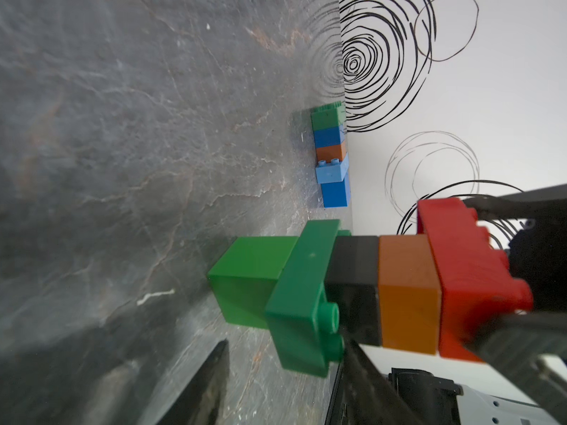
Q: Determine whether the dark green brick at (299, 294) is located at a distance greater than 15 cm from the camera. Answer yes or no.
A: no
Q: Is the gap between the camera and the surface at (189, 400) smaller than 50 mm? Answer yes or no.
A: no
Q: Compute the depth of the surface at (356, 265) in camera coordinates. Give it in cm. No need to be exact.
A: 9 cm
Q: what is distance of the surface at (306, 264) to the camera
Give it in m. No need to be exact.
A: 0.10 m
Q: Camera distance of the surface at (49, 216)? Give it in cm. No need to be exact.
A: 6 cm
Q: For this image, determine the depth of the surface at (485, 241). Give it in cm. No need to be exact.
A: 9 cm
